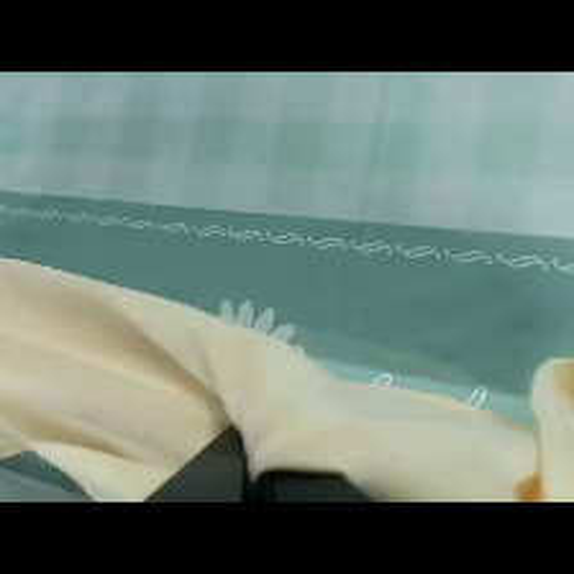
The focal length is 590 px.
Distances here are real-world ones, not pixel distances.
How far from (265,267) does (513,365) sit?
0.200 m

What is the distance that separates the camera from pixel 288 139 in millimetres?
489

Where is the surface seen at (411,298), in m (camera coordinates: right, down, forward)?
(0.120, -0.015, 0.434)

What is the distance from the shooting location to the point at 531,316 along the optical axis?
403 mm

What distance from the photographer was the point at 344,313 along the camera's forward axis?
453mm

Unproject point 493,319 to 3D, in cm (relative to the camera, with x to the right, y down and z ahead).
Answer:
(17.1, 0.0, 41.2)

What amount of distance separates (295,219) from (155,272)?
0.135 metres

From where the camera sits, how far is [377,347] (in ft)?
1.443

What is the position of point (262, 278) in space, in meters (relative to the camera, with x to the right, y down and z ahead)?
(0.011, -0.034, 0.482)

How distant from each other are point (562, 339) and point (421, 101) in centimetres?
20.5

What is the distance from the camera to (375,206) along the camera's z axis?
1.492 ft

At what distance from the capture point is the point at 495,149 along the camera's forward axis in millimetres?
427

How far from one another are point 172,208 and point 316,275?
0.485ft

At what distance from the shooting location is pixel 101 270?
1.782ft

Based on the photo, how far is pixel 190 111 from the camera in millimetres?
525

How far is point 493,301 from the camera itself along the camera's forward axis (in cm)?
41.3

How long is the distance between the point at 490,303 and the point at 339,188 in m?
0.145

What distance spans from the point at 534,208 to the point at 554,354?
0.337ft
